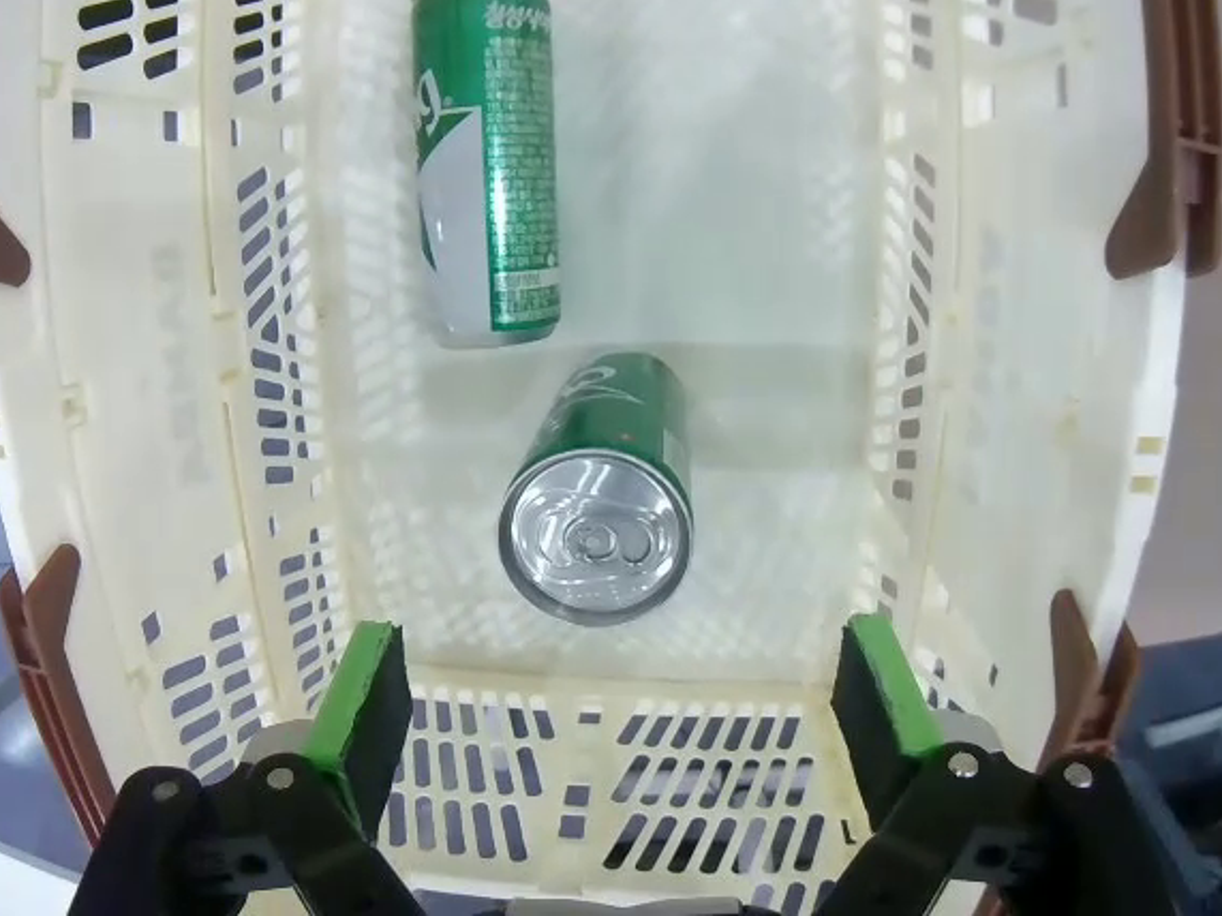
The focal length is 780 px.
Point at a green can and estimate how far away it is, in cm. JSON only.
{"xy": [598, 525], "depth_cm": 19.7}
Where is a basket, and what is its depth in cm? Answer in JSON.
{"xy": [889, 135], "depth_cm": 26.6}
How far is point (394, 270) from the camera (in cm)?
31.8
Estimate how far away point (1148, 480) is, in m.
0.115
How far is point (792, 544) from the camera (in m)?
0.327
